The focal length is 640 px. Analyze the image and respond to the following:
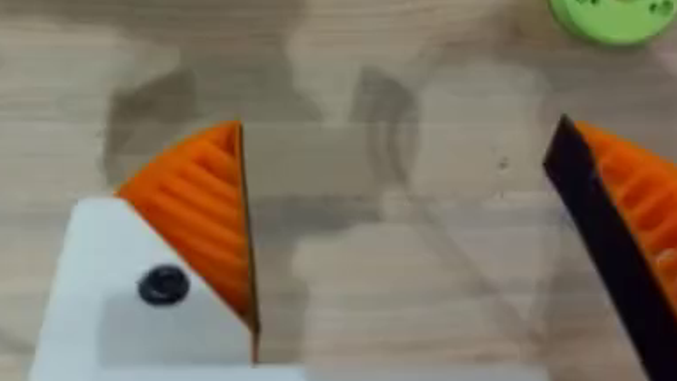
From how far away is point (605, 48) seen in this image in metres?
0.444

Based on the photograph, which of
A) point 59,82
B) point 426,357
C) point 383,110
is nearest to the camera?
point 59,82

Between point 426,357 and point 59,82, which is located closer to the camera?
point 59,82

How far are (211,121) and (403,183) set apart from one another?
5.26 inches

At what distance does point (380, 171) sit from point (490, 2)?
12.4 centimetres

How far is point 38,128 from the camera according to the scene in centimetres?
35.9

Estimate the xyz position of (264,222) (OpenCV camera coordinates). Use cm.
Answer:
(-4.8, 2.1, 41.7)

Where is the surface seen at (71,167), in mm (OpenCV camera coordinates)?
(-161, -13, 371)

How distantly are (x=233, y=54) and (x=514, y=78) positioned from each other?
18.3cm

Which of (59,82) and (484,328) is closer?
(59,82)

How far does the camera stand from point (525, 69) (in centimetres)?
43.2

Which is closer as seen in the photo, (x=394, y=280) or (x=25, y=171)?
(x=25, y=171)

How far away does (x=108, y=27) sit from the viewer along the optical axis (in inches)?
13.83

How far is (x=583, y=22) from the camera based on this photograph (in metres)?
0.413

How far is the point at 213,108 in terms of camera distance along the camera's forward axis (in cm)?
38.4

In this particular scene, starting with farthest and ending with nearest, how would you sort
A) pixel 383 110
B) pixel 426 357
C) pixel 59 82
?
1. pixel 426 357
2. pixel 383 110
3. pixel 59 82

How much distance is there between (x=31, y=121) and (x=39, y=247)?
0.080 meters

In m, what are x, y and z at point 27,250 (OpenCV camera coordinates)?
(-0.192, 0.038, 0.379)

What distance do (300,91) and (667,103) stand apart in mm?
254

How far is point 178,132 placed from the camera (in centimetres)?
38.2

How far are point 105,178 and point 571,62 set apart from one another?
30.6 centimetres

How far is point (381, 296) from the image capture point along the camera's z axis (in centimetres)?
45.9

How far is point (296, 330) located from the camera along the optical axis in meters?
0.450
